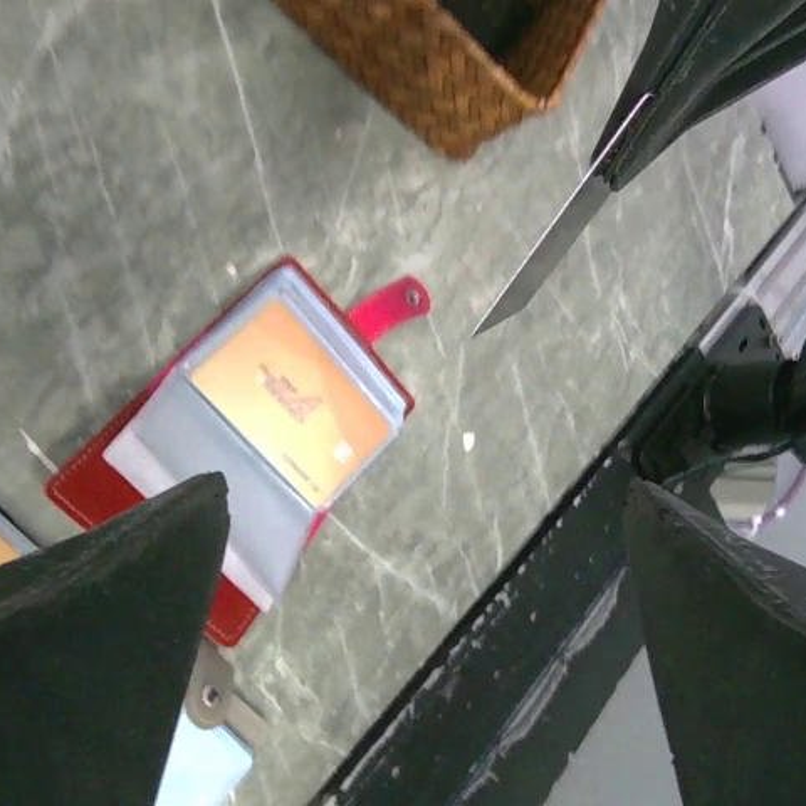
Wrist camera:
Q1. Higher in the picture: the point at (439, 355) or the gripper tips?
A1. the point at (439, 355)

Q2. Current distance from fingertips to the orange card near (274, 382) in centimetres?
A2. 20.2 centimeters

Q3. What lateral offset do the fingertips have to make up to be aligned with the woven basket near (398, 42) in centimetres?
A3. left 2.3 centimeters

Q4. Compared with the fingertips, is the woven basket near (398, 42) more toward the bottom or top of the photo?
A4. top

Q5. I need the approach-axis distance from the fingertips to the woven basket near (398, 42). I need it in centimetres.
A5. 28.0 centimeters

